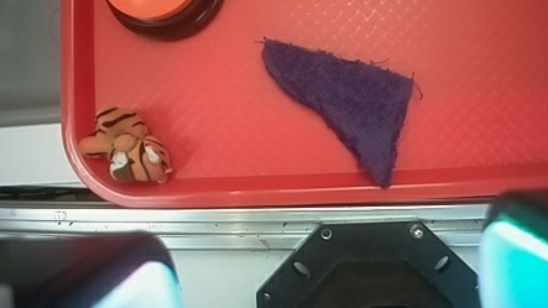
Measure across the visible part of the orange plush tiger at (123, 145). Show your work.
True size ≈ 5.7 cm
Opposite edges: (96, 125), (167, 177)
Apparent size = √((167 − 96)² + (177 − 125)²) = 88 px
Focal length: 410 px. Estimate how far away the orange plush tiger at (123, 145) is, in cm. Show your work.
Distance = focal length × true size ÷ apparent size = 410 × 5.7 ÷ 88 = 26.6 cm
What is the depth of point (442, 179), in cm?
28.8
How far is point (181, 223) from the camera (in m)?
0.289
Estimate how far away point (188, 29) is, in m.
0.288
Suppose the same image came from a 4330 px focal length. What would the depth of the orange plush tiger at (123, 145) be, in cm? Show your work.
Distance = focal length × true size ÷ apparent size = 4330 × 5.7 ÷ 88 = 280.5 cm
